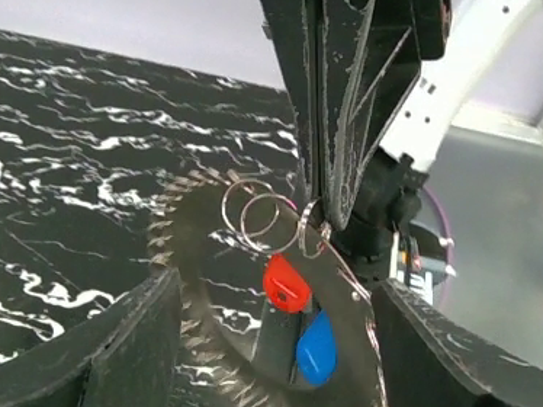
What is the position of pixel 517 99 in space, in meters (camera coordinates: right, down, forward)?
(0.358, -0.151, 0.813)

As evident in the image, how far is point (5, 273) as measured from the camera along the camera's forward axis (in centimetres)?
56.3

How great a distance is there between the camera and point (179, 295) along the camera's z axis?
14.3cm

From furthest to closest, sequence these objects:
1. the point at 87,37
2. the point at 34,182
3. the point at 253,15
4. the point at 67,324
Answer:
the point at 87,37
the point at 253,15
the point at 34,182
the point at 67,324

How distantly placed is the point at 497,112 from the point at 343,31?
719 mm

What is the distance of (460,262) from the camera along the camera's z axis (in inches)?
25.02

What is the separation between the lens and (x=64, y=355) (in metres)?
0.09

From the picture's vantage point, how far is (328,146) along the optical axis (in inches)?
7.60

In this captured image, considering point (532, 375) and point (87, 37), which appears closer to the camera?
point (532, 375)

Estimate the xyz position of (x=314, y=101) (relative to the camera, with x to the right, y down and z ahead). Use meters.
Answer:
(0.015, -0.035, 0.193)

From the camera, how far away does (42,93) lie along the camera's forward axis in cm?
75.0

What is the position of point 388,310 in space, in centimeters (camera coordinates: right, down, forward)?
(2.7, 2.5, 13.0)

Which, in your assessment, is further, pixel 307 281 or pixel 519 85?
pixel 519 85

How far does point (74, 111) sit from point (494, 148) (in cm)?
56.4

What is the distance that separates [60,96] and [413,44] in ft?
2.07

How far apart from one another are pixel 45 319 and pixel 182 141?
28.0 centimetres

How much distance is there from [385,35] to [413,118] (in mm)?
304

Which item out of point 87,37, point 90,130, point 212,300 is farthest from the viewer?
point 87,37

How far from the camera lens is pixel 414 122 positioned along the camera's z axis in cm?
50.1

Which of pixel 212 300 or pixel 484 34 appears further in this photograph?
pixel 212 300

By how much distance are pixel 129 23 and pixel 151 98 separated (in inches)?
5.77

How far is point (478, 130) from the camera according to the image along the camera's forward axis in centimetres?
80.2

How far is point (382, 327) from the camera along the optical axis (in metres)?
0.14
